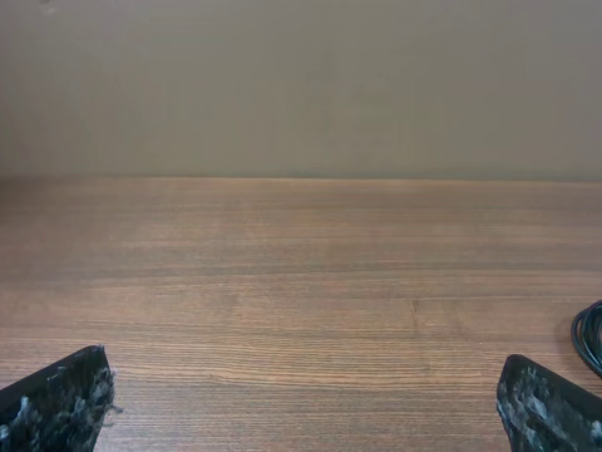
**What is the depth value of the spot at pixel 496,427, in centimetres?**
About 26.1 centimetres

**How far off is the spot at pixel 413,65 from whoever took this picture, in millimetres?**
About 547 millimetres

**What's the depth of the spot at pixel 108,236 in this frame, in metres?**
About 0.485 metres

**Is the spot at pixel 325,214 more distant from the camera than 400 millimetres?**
Yep

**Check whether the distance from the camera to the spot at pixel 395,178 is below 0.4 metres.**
Nope

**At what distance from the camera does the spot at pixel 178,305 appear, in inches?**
About 14.7 inches

